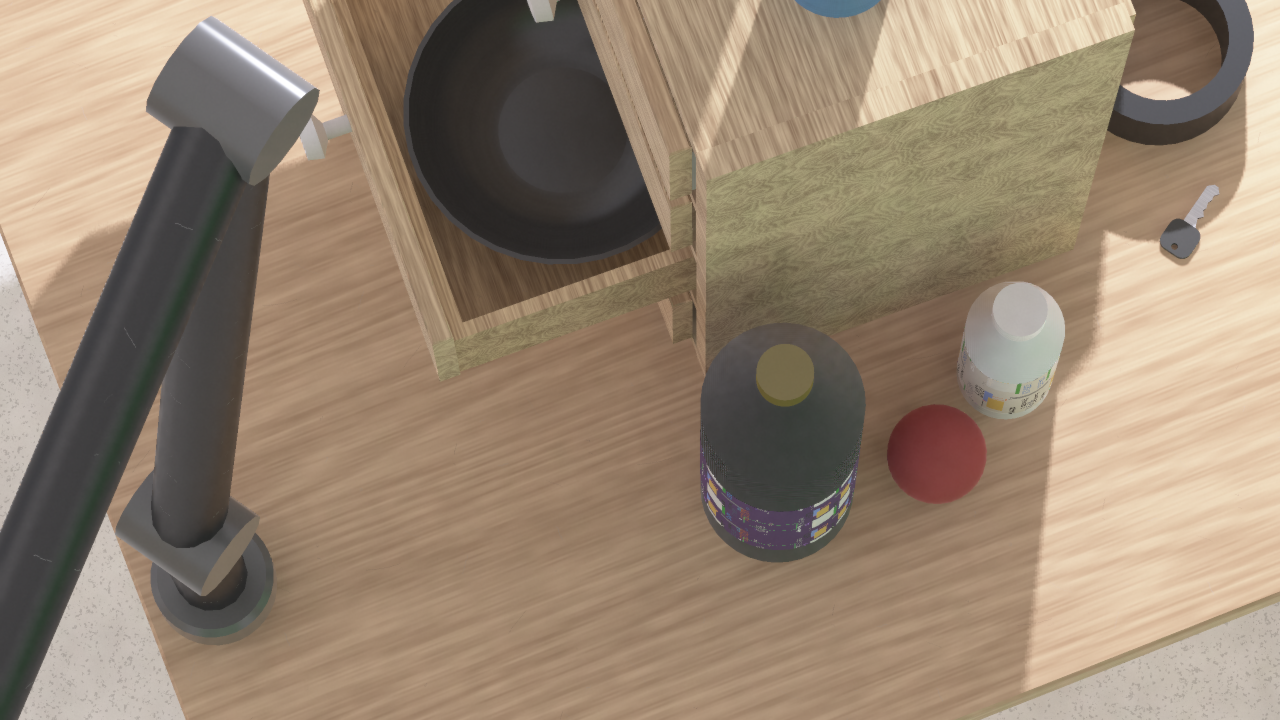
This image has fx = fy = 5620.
Let me know the depth of the bowl seen at (524,135).
=> The bowl seen at (524,135) sits about 3.12m away.
Which is closer to where the photo was taken from, the bottle seen at (1010,349) or the surface at (127,597)?
=> The bottle seen at (1010,349) is nearer the lens.
Using depth, how far is the bottle seen at (1010,349) from the bowl seen at (524,135)?
=> Around 0.29m, point to point.
